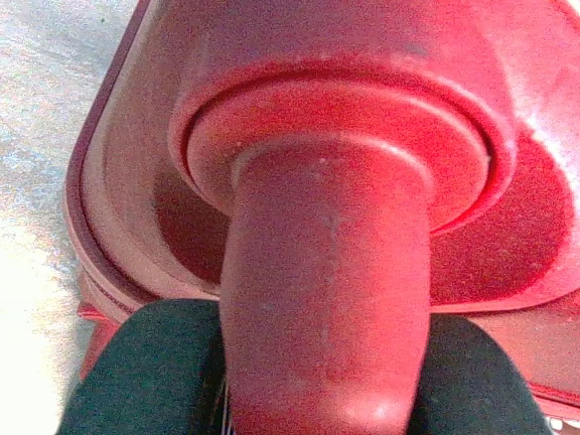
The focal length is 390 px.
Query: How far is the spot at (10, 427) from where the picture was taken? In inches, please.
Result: 7.7in
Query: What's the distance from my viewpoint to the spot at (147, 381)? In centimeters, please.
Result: 6.0cm
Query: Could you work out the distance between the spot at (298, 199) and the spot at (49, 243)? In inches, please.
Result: 8.7in
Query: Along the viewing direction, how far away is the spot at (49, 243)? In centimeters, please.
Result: 22.6cm
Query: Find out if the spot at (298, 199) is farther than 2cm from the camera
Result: yes
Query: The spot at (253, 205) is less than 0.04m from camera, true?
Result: no
